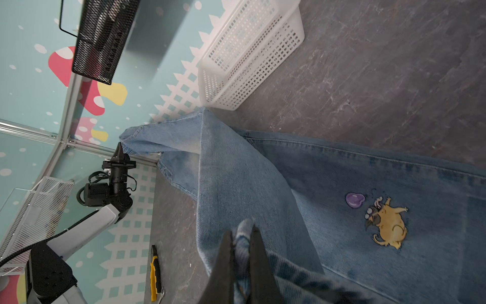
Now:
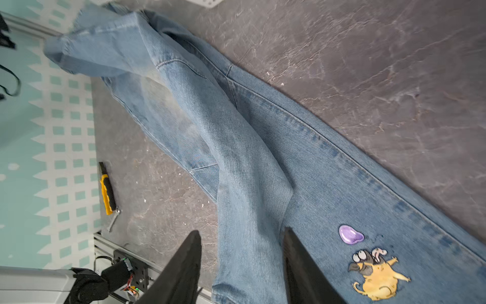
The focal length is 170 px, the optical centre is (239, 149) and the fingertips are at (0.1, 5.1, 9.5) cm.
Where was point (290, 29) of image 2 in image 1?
[277, 103]
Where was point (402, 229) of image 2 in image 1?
[382, 176]
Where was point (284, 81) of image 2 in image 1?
[280, 127]
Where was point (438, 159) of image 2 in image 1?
[377, 126]
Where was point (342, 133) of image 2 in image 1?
[321, 137]
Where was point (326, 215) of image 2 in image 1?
[333, 194]
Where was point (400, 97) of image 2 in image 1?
[342, 107]
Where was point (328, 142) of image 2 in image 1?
[315, 145]
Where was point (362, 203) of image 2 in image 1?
[350, 171]
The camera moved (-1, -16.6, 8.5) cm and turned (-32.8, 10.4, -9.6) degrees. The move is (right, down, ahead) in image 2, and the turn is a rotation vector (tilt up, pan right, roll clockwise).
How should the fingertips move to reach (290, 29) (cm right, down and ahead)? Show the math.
Match in image 1: (277, 103)
Lens distortion: small
Without the rotation = (277, 103) rotated by (32.8, -10.4, 9.6) degrees = (274, -25)
Shift in y = -25 - 29 = -54 px
Pixels from centre = -25 - 149 = -174 px
Depth = (focal length * move down - pixels from centre * move ahead) / shift = (170 * (-16.6) - (-174) * 8.5) / (-54) = (-2822 - (-1479)) / (-54) = -1343 / (-54) = 24.9 cm
Right of the camera: about 7.4 cm
Down from the camera: about -16.4 cm
From the fingertips = (right, down, depth) - fingertips = (7.4, -16.4, 24.9) - (0.1, 5.1, 9.5) = (7.3, -21.5, 15.4) cm
Between the fingers? no
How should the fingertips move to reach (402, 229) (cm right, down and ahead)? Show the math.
Match in image 1: (382, 176)
Lens distortion: small
Without the rotation = (382, 176) rotated by (32.8, -10.4, 9.6) degrees = (342, 98)
Shift in y = 98 - 229 = -131 px
Pixels from centre = 98 - 149 = -51 px
Depth = (focal length * move down - pixels from centre * move ahead) / shift = (170 * (-16.6) - (-51) * 8.5) / (-131) = (-2822 - (-433.5)) / (-131) = -2388.5 / (-131) = 18.2 cm
Right of the camera: about 17.4 cm
Down from the camera: about 8.0 cm
From the fingertips = (right, down, depth) - fingertips = (17.4, 8.0, 18.2) - (0.1, 5.1, 9.5) = (17.3, 2.9, 8.7) cm
Between the fingers? no
